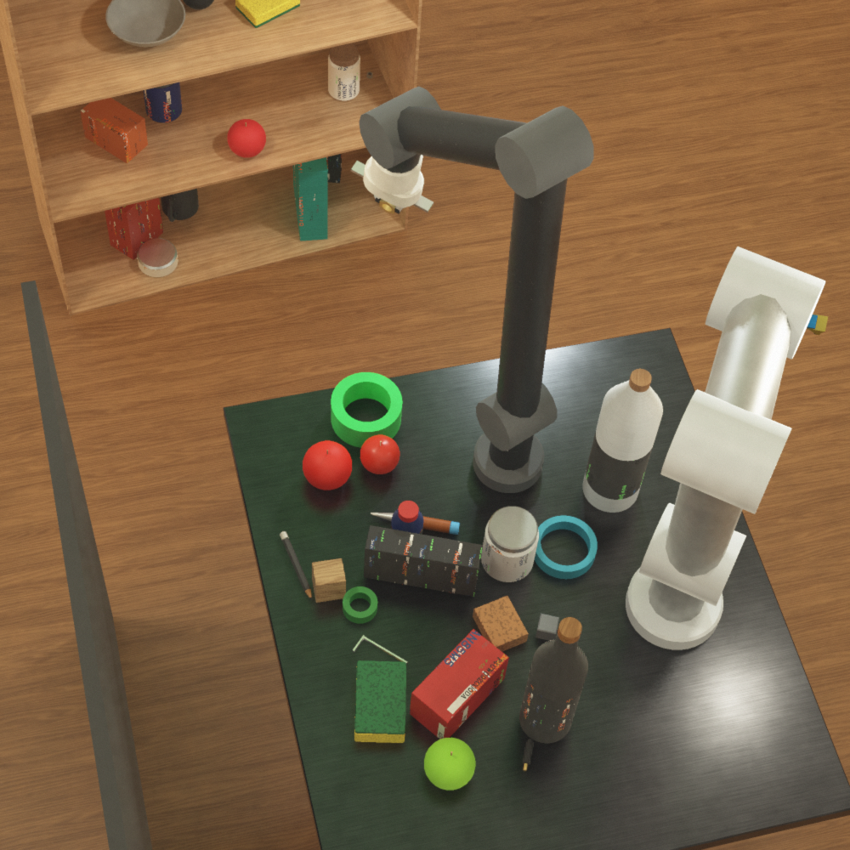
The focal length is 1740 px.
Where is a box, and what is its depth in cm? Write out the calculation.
Location: (501, 624)
Edges: (489, 603), (511, 647)
Span in the image = √((511 - 489)² + (647 - 603)²) = 49 px
Physical span ≈ 7.4 cm
Distance = focal length · physical span / span in the image = 1740 · 7.4 / 49 = 262.8 cm
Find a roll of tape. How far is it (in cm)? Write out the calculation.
Location: (365, 390)
Edges: (331, 410), (401, 410)
Span in the image = 401 - 331 = 70 px
Physical span ≈ 11.0 cm
Distance = focal length · physical span / span in the image = 1740 · 11.0 / 70 = 273.4 cm
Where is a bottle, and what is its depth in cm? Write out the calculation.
Location: (622, 444)
Edges: (595, 431), (651, 448)
Span in the image = √((651 - 595)² + (448 - 431)²) = 59 px
Physical span ≈ 8.4 cm
Distance = focal length · physical span / span in the image = 1740 · 8.4 / 59 = 247.7 cm
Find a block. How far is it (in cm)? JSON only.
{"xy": [547, 627], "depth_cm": 255.9}
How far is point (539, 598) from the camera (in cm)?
261.6
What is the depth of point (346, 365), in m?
3.633
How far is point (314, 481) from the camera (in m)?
2.658
